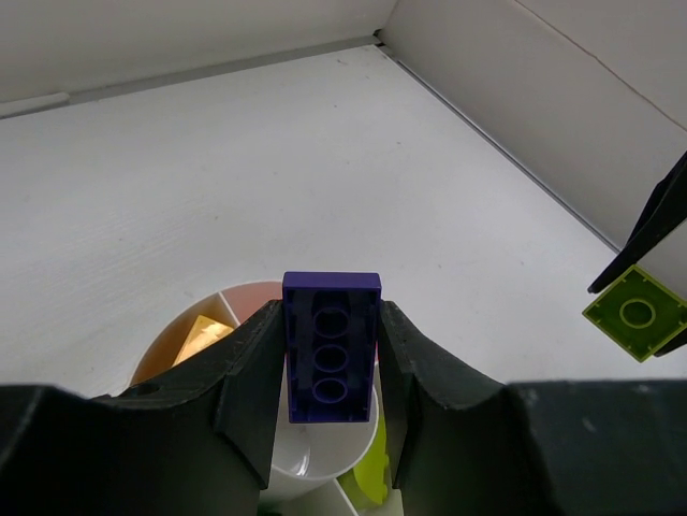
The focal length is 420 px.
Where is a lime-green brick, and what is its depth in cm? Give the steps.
Position in the image: (638, 312)
Endpoints: (616, 342), (663, 286)
Size in pixels = sqrt((663 - 616)^2 + (342 - 286)^2) = 73 px
Physical size ≈ 3.2 cm
Distance from the camera = focal length * physical size / size in pixels = 420 * 3.2 / 73 = 18.4 cm
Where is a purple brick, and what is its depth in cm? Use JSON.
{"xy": [330, 306], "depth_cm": 13.2}
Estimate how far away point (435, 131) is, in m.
0.588
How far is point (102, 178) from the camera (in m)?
0.336
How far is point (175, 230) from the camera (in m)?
0.335
